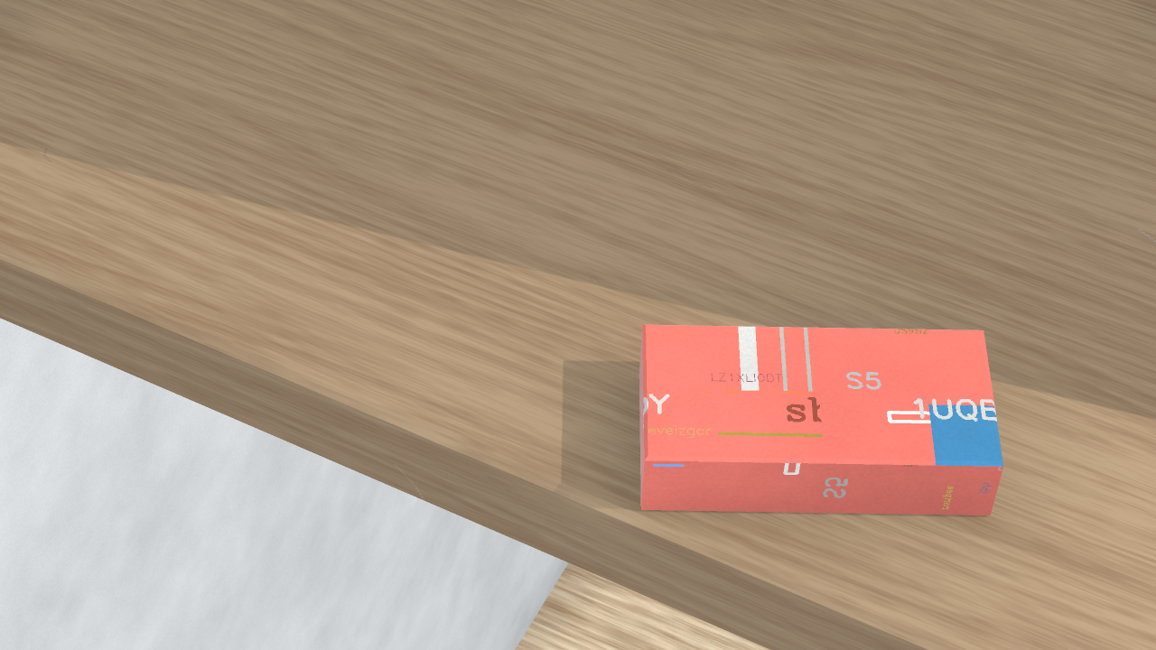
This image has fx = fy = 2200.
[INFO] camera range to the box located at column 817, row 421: 49.9 cm
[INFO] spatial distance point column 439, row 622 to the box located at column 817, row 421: 78.8 cm
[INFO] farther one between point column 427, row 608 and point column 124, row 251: point column 427, row 608
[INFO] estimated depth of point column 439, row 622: 126.1 cm
